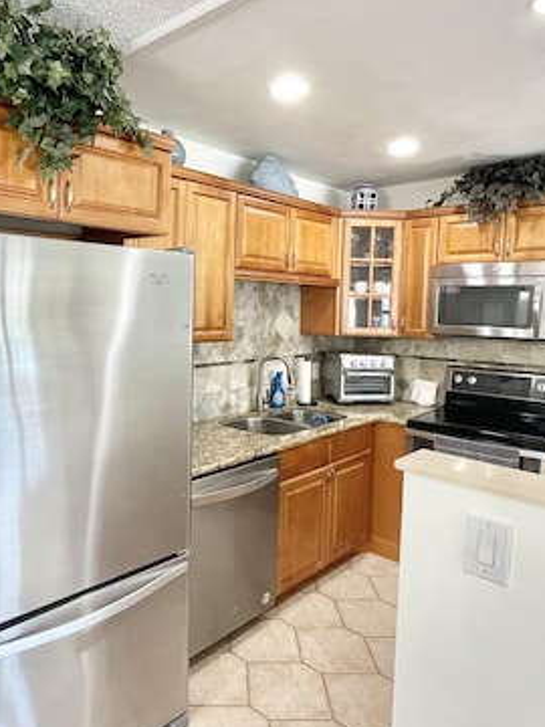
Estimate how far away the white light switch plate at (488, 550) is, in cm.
108.1
